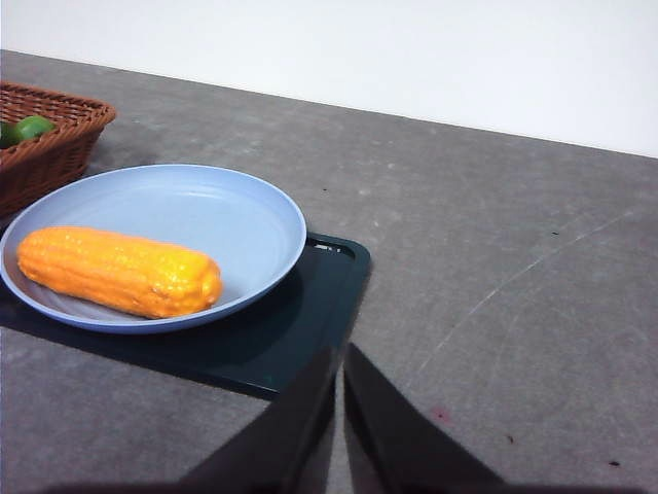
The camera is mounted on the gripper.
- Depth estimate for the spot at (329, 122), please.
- about 66 cm
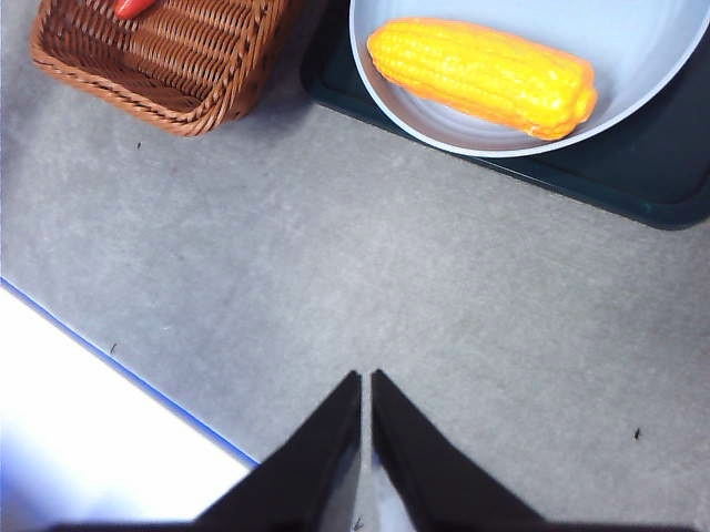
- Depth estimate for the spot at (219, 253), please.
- about 36 cm
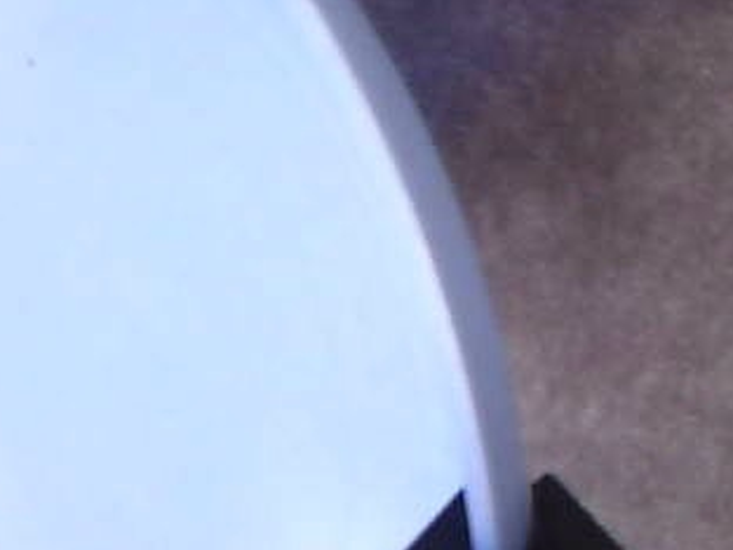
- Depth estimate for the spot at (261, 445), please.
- about 16 cm
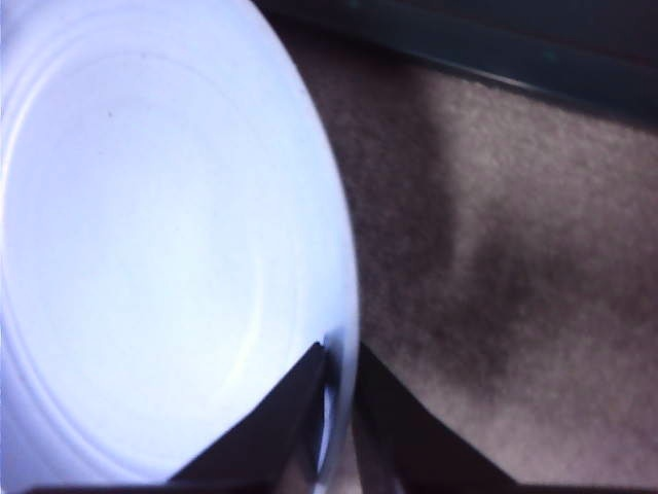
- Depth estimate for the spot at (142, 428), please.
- about 16 cm
